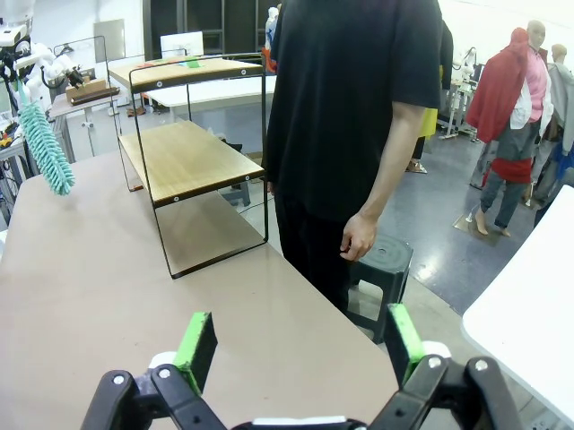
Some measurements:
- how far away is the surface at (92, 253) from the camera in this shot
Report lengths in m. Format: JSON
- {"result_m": 0.60}
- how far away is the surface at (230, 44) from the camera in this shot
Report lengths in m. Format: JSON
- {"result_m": 6.69}
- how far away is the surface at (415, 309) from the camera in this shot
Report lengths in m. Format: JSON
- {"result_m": 1.57}
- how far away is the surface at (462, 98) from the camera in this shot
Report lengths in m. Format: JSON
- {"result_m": 4.08}
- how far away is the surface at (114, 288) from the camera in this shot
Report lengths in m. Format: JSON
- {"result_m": 0.53}
